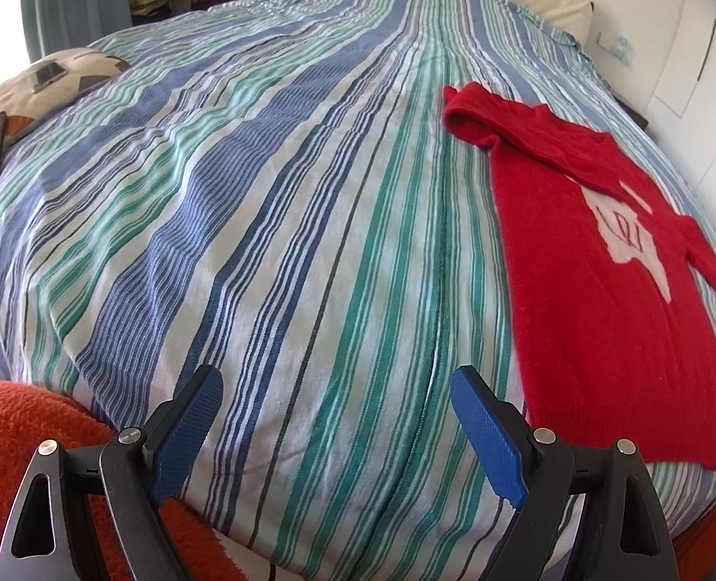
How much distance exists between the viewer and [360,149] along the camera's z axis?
24.3cm

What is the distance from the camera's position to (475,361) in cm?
16.0

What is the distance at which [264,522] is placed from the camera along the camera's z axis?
0.419 feet

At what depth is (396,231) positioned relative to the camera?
20.0 cm

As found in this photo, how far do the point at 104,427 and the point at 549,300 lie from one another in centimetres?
26.6

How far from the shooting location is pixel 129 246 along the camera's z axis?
0.533 ft

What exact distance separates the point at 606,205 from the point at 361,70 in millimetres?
352

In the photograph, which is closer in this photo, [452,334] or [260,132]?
[452,334]

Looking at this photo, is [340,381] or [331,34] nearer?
[340,381]

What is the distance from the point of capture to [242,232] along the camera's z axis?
181 millimetres

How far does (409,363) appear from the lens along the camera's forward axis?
15.4 centimetres

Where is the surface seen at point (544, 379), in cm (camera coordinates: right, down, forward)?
(10.4, 5.0, 15.2)

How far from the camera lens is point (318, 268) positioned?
176 mm

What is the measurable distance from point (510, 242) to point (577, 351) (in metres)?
0.089

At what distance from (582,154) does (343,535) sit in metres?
0.463

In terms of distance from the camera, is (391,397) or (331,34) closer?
(391,397)

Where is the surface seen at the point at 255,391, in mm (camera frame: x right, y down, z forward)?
(-47, 47, 139)
